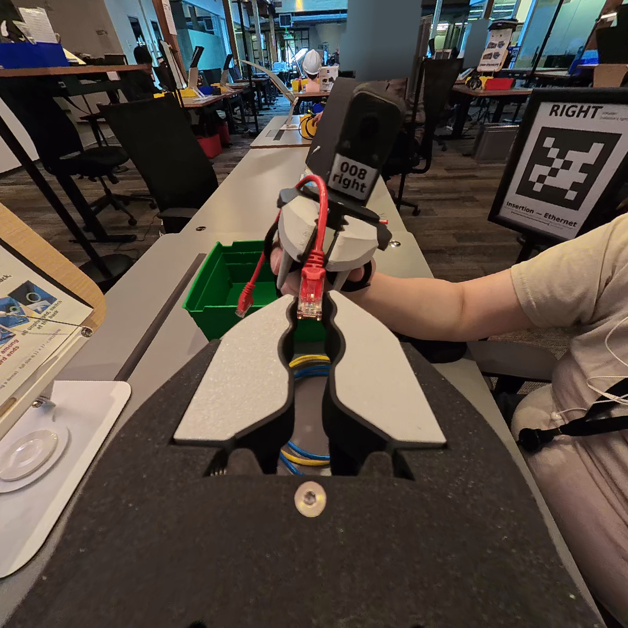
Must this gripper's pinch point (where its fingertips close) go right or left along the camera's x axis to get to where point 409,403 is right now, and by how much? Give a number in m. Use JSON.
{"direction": "right", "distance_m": 0.028}

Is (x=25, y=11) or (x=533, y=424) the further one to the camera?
(x=25, y=11)

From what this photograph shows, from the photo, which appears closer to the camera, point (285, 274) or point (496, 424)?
point (285, 274)

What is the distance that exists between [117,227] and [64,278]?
2.729 m

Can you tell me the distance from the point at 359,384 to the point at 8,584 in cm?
44.3

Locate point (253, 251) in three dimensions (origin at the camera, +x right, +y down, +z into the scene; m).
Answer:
(-0.129, -0.134, 0.568)

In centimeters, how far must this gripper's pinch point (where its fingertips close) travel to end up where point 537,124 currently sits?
83.0

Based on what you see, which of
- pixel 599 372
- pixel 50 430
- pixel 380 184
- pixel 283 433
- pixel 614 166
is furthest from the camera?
pixel 380 184

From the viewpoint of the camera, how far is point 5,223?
0.290 meters

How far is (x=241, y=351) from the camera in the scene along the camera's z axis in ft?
0.292

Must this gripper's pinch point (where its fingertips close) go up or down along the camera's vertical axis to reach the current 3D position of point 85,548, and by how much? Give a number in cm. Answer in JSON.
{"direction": "down", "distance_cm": 4.9}

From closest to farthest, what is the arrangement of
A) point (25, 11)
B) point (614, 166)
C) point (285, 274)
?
point (285, 274), point (614, 166), point (25, 11)

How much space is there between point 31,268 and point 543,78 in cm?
681.5

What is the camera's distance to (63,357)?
0.955 feet

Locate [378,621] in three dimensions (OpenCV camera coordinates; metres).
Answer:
(0.009, 0.043, 0.037)

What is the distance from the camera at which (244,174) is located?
4.391 ft

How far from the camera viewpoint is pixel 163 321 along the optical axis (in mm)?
535

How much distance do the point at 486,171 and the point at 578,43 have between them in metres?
3.463

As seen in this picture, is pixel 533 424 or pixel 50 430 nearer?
pixel 50 430

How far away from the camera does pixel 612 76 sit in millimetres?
1847

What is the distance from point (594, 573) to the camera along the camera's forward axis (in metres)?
0.303

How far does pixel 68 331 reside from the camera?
12.19 inches

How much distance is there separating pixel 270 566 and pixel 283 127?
2601 millimetres

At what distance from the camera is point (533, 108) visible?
612 mm

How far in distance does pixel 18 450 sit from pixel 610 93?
113.7 cm

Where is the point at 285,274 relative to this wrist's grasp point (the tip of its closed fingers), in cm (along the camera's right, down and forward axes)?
(-1.8, -1.8, 3.5)

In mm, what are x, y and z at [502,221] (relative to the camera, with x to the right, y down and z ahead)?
(552, -270, 772)
